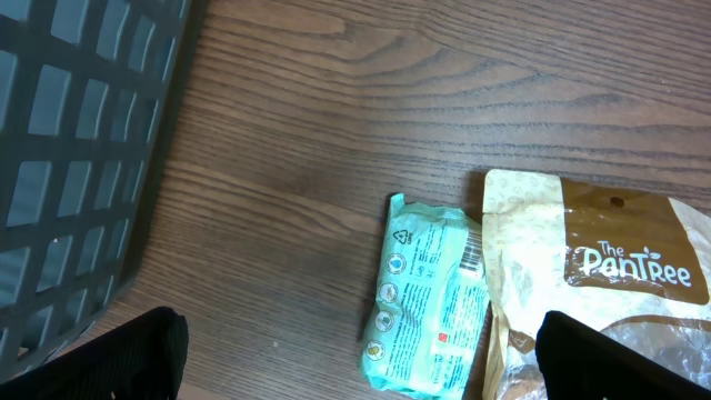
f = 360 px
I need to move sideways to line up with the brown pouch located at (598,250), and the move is 13.4cm right.
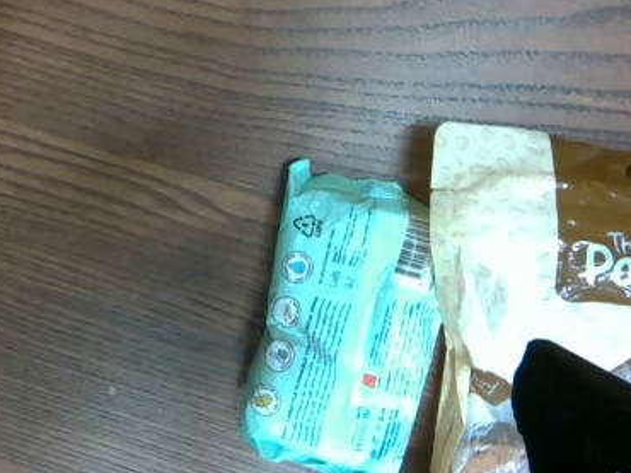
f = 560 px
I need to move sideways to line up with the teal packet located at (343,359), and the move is 4.4cm right.
